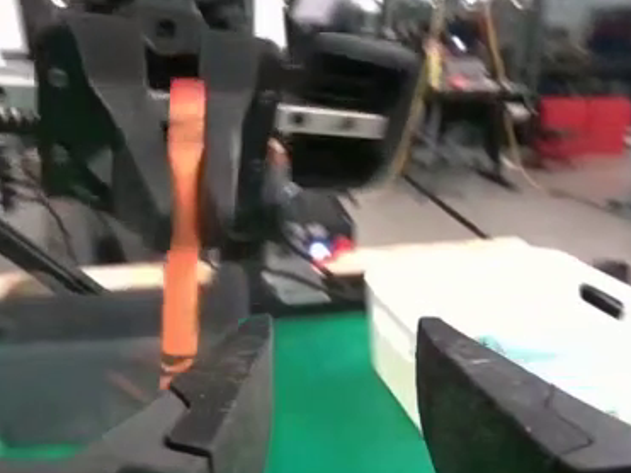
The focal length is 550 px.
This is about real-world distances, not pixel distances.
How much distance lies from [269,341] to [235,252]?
46.5 cm

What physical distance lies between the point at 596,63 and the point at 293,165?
4874 mm

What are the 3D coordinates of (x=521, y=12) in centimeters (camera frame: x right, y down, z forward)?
(156.4, -169.9, 426.7)

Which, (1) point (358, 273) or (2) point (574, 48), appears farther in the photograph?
(2) point (574, 48)

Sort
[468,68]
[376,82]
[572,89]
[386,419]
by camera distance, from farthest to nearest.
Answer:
1. [572,89]
2. [468,68]
3. [386,419]
4. [376,82]

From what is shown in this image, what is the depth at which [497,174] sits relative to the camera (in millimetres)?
4394

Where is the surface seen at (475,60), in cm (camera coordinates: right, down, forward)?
(115.2, -126.9, 404.4)

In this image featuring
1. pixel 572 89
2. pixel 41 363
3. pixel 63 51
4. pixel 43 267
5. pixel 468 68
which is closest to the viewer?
pixel 63 51

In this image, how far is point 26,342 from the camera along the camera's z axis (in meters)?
0.442

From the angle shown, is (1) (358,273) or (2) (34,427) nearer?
(2) (34,427)

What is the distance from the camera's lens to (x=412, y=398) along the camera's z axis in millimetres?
408

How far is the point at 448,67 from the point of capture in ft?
13.216

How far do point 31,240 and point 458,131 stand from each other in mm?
4024

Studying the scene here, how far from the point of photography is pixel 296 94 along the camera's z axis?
21.4 centimetres

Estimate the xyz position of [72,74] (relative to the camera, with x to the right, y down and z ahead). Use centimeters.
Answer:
(-7.1, -4.7, 16.0)

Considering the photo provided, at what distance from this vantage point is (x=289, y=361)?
494 millimetres

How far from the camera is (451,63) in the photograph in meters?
4.025

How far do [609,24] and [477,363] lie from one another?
5051 millimetres

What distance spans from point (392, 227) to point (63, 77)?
3.168 meters

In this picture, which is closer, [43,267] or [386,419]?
[386,419]

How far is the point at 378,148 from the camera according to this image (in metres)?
0.231

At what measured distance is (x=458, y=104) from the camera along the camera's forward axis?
4165 millimetres

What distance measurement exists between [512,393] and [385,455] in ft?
1.082
